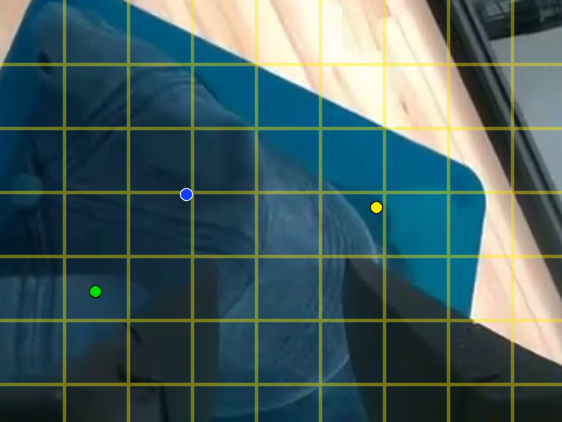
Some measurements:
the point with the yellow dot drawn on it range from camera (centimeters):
32
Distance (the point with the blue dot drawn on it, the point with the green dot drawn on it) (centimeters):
5
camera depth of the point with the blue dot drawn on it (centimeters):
22
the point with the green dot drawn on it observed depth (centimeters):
20
